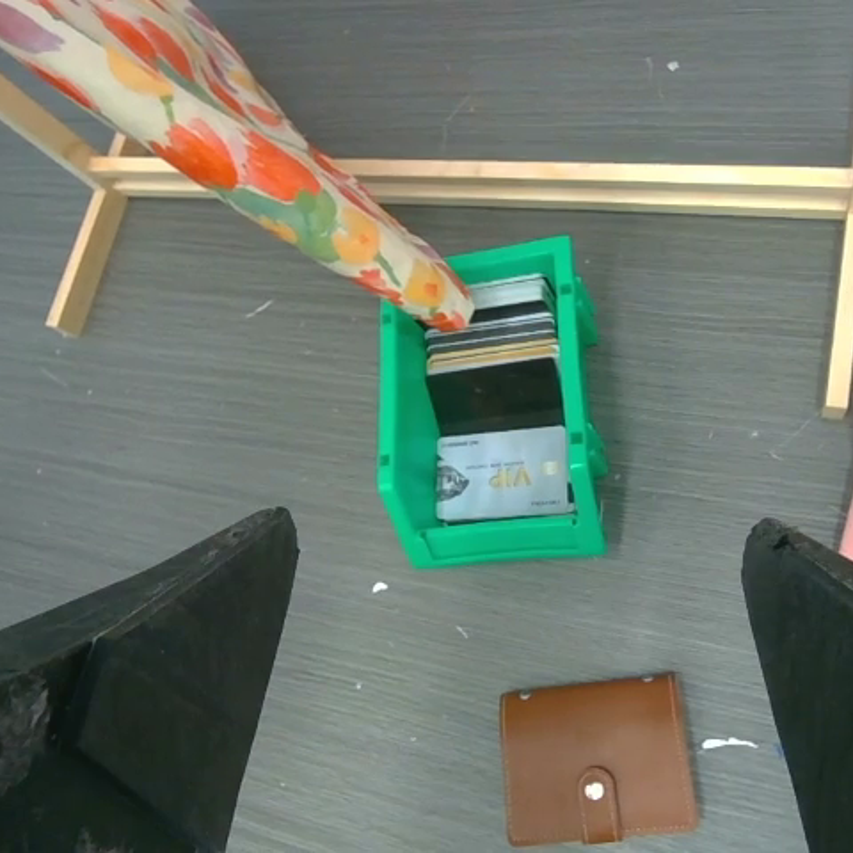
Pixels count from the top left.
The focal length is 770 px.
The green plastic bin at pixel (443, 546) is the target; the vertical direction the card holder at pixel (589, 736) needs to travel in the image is up.
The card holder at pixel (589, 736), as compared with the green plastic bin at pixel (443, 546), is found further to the right in the image.
